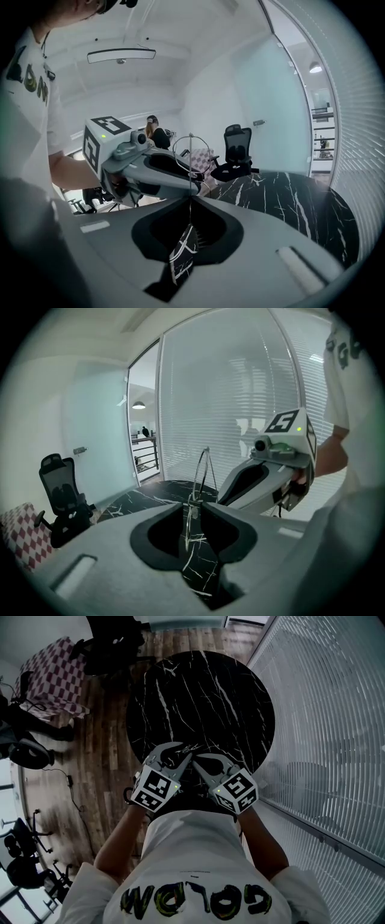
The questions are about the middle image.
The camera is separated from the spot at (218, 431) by 0.589 meters.
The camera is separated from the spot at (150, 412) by 2.561 meters.
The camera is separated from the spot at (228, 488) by 0.121 meters.
